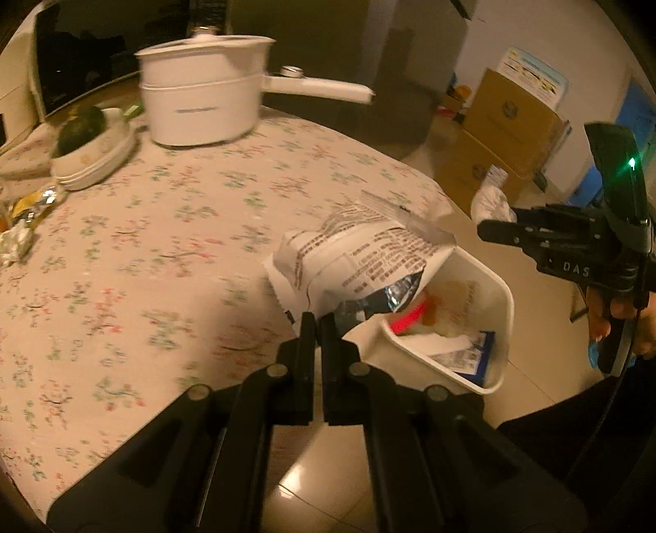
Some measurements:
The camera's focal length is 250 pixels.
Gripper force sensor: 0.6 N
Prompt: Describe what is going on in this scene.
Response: A black gripper is at a crumpled packet over a white bin that already has some rubbish in it. Beside it is a table with a floral cloth, holding a white pot and some bowls. On the right, a hand holds another black gripper device with a white wad at its tip, and cardboard boxes are stacked behind it.

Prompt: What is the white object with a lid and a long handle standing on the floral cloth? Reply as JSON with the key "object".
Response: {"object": "cooking pot"}

Prompt: How far back from the lens is the crumpled snack wrapper at (361,263)?
Response: about 12.2 cm

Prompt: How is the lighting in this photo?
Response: Dim and warm, with darkened corners

Prompt: The crumpled snack wrapper at (361,263) to the tabletop at (164,254), how far?
Response: about 21.0 cm

Prompt: Range to the tabletop at (164,254)?
Response: about 22.8 cm

Prompt: Which of these is closer to the viewer: the tissue wad at (490,201) or the white trash bin at (502,328)?
Response: the tissue wad

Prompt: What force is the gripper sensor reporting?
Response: The gripper force sensor reports 0.6 N.

